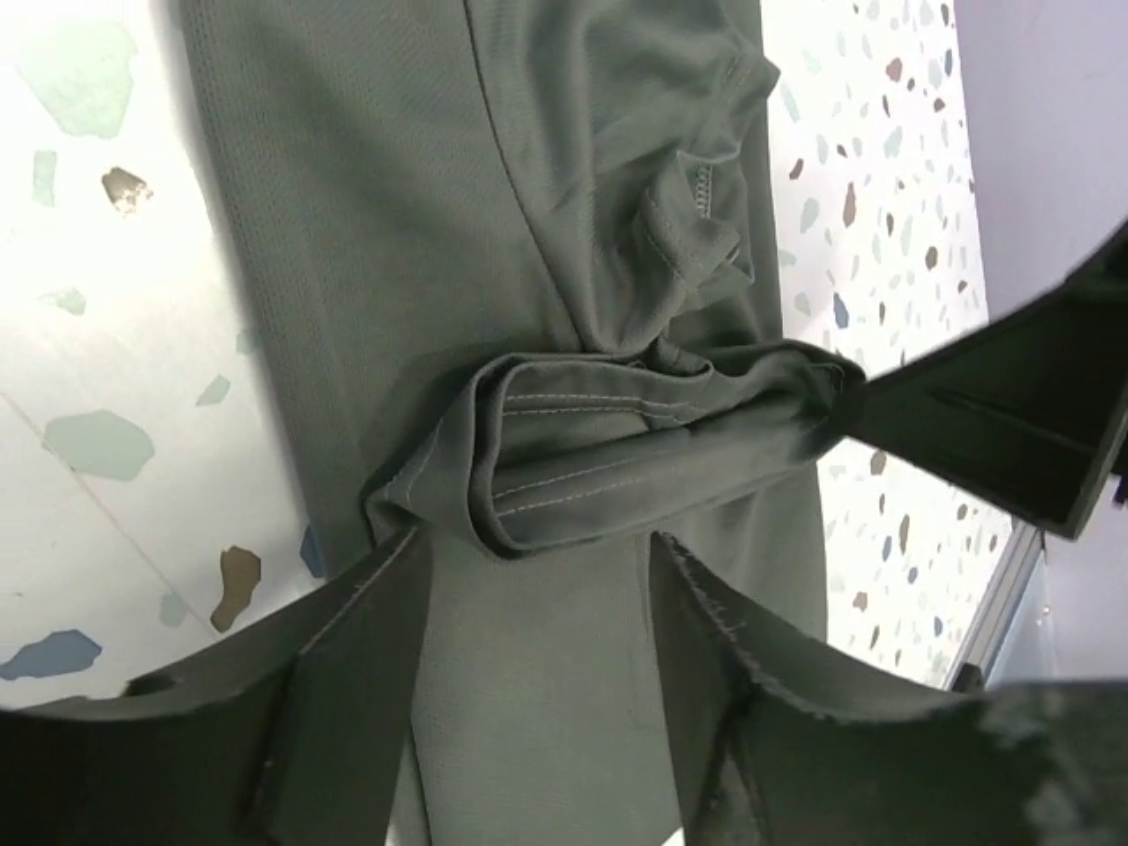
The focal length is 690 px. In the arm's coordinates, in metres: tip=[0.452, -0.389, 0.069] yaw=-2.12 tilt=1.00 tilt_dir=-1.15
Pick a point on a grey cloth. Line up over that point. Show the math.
Grey cloth: pixel (499, 203)
Where the gripper would land: (473, 523)
Gap right in the image ~ 0.014 m
Gap up in the image ~ 0.080 m
Image right, in the arm's axes = (cos(yaw), sin(yaw)) = (cos(-2.12), sin(-2.12)) = (-0.522, -0.853)
Image up, in the arm's axes = (-sin(yaw), cos(yaw)) = (0.853, -0.522)
Move = gap right * image right + gap up * image up = 0.014 * (-0.522, -0.853) + 0.080 * (0.853, -0.522) = (0.061, -0.054) m
New position = tip + move = (0.452, -0.389) + (0.061, -0.054) = (0.513, -0.443) m
Length of the move = sqrt(0.061**2 + (-0.054)**2) = 0.081 m
Lined up to begin with (within 0.02 m)? 0.081 >= 0.02, so no
